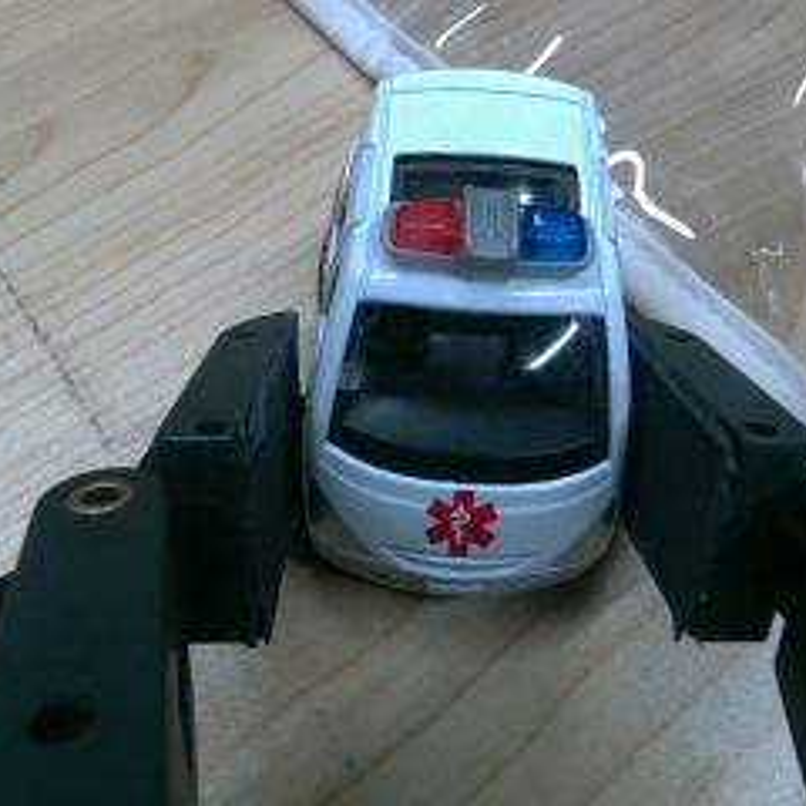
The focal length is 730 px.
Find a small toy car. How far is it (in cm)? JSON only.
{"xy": [465, 387], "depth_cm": 8.6}
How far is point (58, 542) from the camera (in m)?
0.06
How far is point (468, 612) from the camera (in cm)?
9.9
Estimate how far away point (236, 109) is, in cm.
14.0
